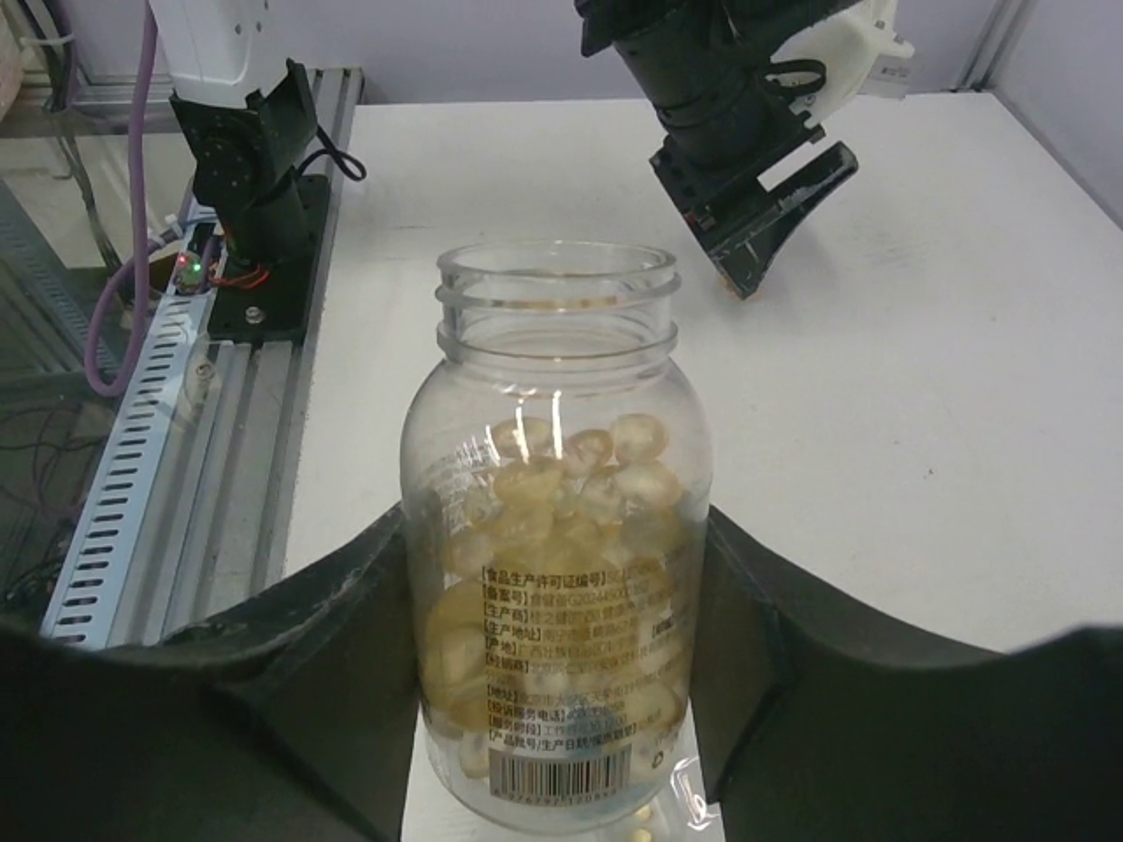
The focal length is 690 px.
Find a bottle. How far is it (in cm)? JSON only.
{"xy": [555, 439], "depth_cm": 9.2}
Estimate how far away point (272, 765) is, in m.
0.07
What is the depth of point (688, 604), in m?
0.11
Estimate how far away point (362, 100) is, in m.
0.76
